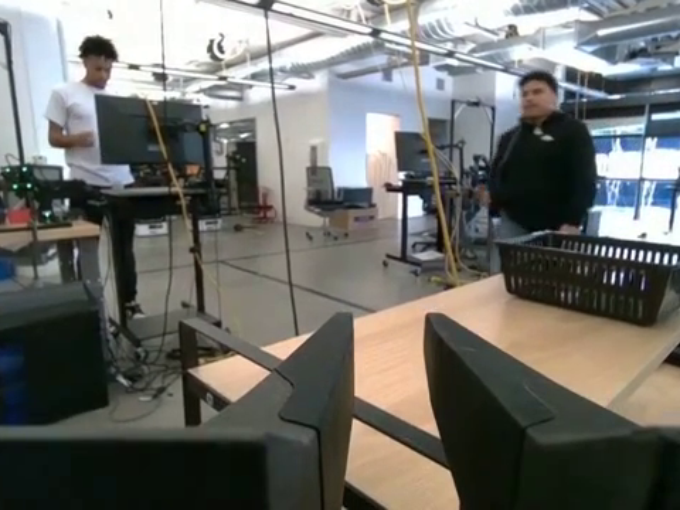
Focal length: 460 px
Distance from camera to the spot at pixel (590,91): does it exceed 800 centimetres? no
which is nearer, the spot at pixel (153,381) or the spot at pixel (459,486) the spot at pixel (459,486)
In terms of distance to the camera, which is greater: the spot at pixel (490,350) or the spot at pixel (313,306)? the spot at pixel (313,306)
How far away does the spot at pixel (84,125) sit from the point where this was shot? 264 centimetres
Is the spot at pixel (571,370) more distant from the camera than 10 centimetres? yes
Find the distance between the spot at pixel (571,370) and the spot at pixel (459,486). 24 centimetres
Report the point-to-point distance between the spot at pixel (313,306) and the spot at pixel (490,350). 361 centimetres
